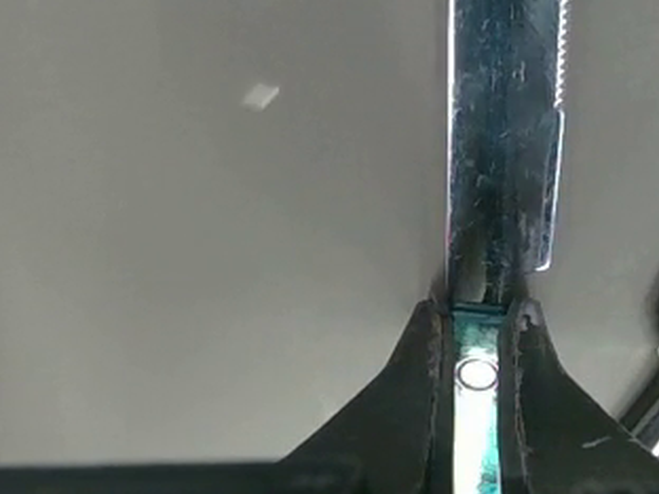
> what is distance of the spot at (15, 157) to the camera
Reply in plain English.
145 mm or so.
> Can you measure the spot at (556, 423) to the spot at (28, 319)? Reply in plain English.
Around 111 mm, point to point.
> How far into the scene is the spot at (210, 389), counting from the camera? Reply in plain English.
Somewhere near 168 mm.
> Out of the spot at (231, 159) and the spot at (556, 423), which is closer in? Reply in plain English.
The spot at (556, 423) is in front.
> Tell me how far into the scene the spot at (600, 144) sits, measured from the camera. Reply in plain English.
It's about 128 mm away.
> The spot at (205, 110) or the spot at (28, 319), farther from camera? Reply in plain English.
I think the spot at (28, 319).
> Report the point-to-point distance between the spot at (231, 159) and the spot at (205, 110). Reply in plain English.
roughly 9 mm
> Estimate, in the real 3D scene, the distance from the spot at (210, 389) to the spot at (15, 157). Reply in plain English.
Roughly 56 mm in a straight line.
